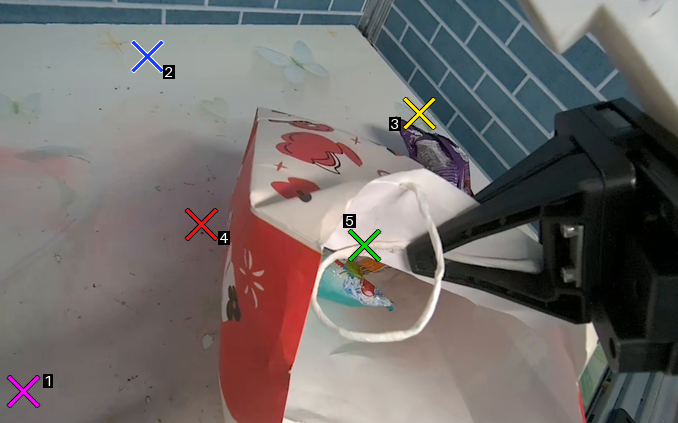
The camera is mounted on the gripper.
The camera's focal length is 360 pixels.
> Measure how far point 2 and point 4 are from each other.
It comes to 24 cm.
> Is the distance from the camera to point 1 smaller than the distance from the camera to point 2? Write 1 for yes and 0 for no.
1
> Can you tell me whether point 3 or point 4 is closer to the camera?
Point 4.
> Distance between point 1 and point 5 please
I get 26 cm.
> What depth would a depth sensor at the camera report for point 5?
Somewhere near 15 cm.
